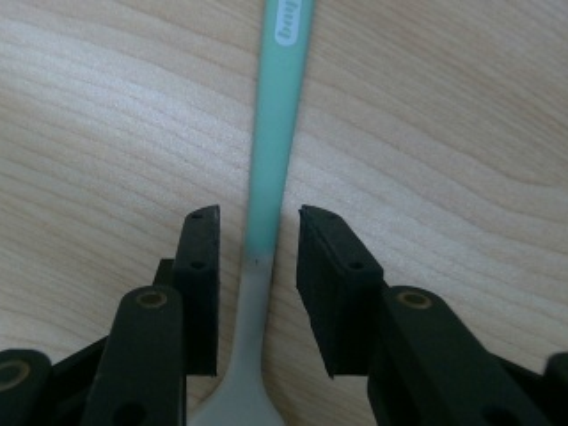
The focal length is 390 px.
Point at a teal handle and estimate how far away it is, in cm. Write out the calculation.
Pixel: (288, 22)
Opposite edges: (254, 125), (293, 130)
Apparent span = √((293 − 254)² + (130 − 125)²) = 39 px
Physical span ≈ 1.2 cm
Depth = focal length × physical span / apparent span = 390 × 1.2 / 39 = 12.0 cm
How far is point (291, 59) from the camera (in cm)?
11.8
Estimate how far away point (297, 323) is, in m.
0.12
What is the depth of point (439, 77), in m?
0.12
